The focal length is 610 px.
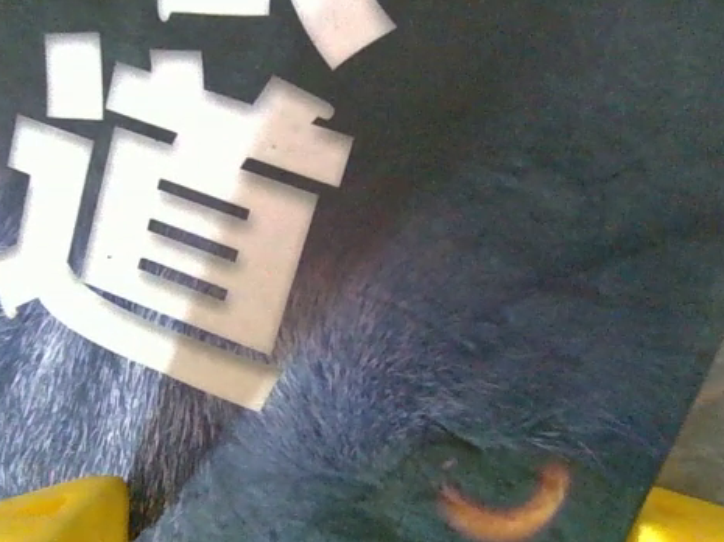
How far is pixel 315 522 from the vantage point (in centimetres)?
8.5

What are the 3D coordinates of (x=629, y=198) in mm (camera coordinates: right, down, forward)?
(31, -8, 72)

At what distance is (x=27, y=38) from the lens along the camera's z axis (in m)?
0.08

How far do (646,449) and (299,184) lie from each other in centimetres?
5.5

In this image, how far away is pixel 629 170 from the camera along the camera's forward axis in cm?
7.1

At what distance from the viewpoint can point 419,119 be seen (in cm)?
7.5

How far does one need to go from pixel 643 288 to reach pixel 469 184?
2.4 centimetres

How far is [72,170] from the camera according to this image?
8.5 cm

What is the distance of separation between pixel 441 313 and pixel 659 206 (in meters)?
0.03

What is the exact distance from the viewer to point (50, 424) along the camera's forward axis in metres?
0.09

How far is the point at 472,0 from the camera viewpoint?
0.235 feet

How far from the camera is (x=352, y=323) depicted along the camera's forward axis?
80 mm

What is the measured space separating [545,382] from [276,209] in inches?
1.61

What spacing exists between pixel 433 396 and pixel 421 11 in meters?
0.05

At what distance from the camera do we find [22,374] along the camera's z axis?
91 mm

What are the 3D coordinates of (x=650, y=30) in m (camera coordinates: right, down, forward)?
(0.032, -0.027, 0.069)

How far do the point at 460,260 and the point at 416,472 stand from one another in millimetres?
29

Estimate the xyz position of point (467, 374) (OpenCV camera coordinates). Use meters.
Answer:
(0.014, 0.013, 0.078)
